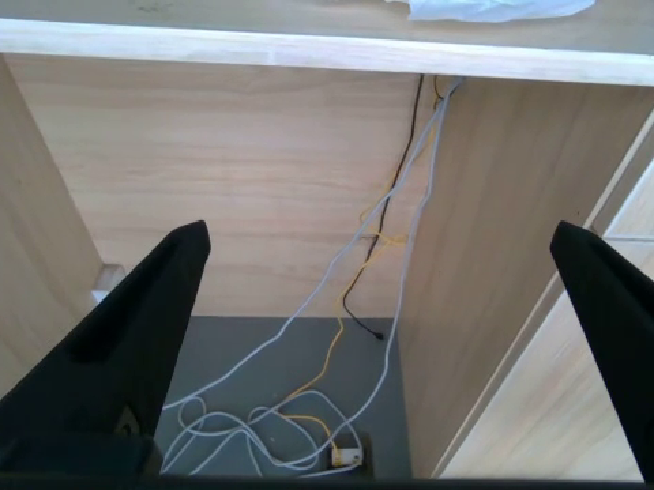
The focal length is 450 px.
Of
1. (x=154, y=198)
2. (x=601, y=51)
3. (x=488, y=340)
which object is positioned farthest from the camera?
(x=154, y=198)

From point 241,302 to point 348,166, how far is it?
511 millimetres

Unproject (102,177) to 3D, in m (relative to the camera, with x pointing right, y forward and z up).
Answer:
(-0.440, 0.909, 0.131)

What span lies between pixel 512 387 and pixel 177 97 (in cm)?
69.2

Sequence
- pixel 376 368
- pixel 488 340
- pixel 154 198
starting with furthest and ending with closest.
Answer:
pixel 376 368 → pixel 154 198 → pixel 488 340

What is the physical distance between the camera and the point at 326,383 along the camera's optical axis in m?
1.095

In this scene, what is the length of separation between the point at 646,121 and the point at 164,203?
0.859 meters

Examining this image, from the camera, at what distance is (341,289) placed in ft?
3.711

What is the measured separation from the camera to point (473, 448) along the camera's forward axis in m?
0.665

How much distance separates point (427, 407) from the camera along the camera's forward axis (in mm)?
860

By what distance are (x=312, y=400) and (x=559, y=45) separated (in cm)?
95.3

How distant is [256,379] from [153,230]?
0.426 metres

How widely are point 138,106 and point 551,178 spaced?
0.684 meters

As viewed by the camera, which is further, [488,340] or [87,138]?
[87,138]

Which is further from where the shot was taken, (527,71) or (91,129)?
(91,129)

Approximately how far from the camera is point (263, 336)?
3.812 ft

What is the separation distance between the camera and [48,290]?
873 millimetres

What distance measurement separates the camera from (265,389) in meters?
1.085

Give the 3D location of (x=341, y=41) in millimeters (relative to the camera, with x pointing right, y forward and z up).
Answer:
(9, 276, 123)

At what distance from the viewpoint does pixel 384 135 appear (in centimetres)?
82.4

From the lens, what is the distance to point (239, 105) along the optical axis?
795 mm

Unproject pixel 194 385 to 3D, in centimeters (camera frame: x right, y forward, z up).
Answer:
(-31.8, 108.9, -34.0)

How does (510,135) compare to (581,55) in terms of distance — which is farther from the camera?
(510,135)
